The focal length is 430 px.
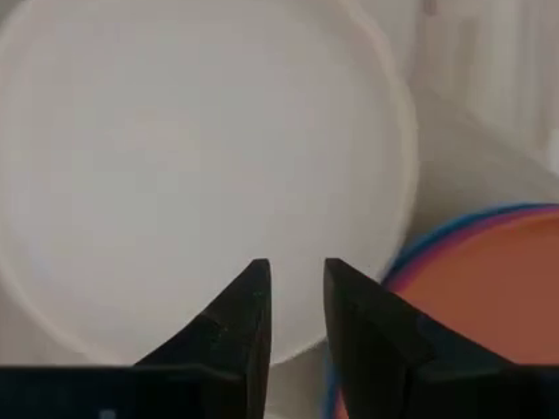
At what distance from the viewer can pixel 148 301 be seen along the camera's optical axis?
22.5 centimetres

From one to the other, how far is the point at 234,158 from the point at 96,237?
3.20 inches

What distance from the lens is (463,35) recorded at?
10.79 inches

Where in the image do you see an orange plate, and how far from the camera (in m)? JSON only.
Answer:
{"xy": [530, 306], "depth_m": 0.220}

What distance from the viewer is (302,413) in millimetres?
294

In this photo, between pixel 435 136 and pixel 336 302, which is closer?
pixel 336 302

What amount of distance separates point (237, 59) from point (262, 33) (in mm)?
18

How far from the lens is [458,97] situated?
27.8cm

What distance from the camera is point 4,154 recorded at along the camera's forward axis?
0.205m

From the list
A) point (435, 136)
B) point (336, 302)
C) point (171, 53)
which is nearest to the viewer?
point (336, 302)

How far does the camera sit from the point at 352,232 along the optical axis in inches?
9.38

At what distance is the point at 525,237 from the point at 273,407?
0.613ft

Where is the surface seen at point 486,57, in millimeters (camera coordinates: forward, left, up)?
(278, -131, 97)

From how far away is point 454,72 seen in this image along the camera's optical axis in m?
0.276

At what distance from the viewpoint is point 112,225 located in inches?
8.58

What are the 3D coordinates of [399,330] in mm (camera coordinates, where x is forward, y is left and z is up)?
(70, -19, -19)

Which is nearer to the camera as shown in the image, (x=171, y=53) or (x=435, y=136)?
(x=171, y=53)

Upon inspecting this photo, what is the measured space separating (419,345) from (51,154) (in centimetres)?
20.2

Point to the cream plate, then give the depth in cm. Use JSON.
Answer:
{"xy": [185, 146], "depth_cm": 22.0}
